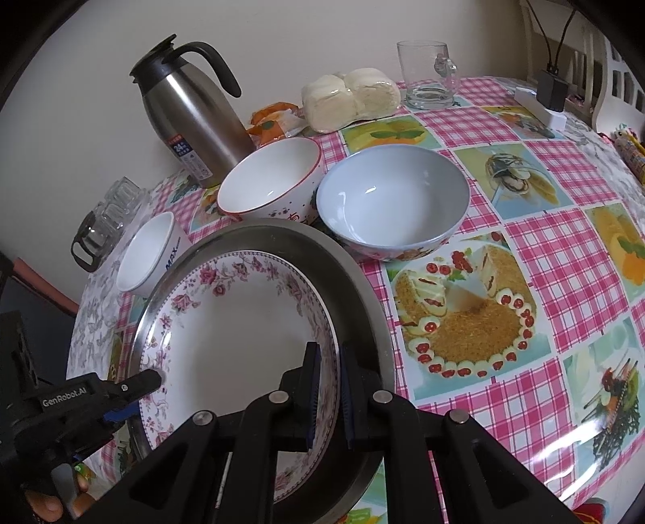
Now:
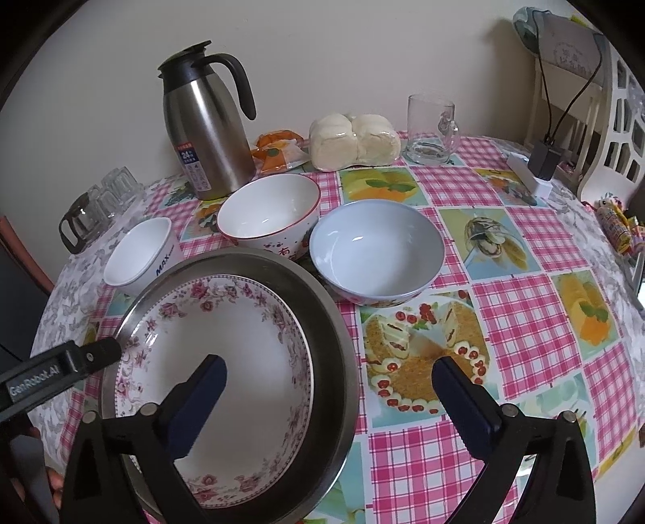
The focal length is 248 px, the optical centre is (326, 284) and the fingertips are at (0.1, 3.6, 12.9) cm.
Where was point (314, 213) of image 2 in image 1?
[317, 171]
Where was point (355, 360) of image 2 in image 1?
[387, 325]
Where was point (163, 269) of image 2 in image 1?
[172, 262]
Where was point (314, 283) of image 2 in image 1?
[328, 243]
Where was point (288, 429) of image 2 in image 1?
[319, 415]
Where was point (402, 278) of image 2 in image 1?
[426, 223]
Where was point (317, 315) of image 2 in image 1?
[335, 276]
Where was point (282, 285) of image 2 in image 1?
[294, 252]
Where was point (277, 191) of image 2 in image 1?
[275, 158]
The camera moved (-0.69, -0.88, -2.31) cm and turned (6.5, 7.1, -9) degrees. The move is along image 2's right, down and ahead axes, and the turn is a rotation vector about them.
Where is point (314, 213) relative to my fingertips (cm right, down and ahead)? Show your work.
In image 1: (317, 171)
Lens distortion: too large to triangulate
Depth by eye: about 22.3 cm
Right of the camera: about -1.2 cm
Down from the camera: about -6.6 cm
Offset = (right, down, depth) - fingertips = (-1.2, -6.6, 22.3) - (0.1, 3.6, 12.9) = (-1.3, -10.2, 9.4) cm
If I closed now, would that point be between the fingertips? no
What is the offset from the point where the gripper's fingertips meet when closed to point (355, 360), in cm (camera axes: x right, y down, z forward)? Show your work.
In image 1: (387, 325)
Lens distortion: small
With the camera's turn undone = (387, 325) rotated by (-6.5, -7.1, 9) degrees = (347, 360)
Disparity in x = 347 - 355 = -8 px, too small to triangulate
Depth by eye: about 13.5 cm
Right of the camera: about 1.6 cm
Down from the camera: about 4.3 cm
Offset = (right, down, depth) - fingertips = (1.6, 4.3, 13.5) - (0.1, 3.6, 12.9) = (1.5, 0.7, 0.6) cm
If I closed now, would that point be between the fingertips? yes
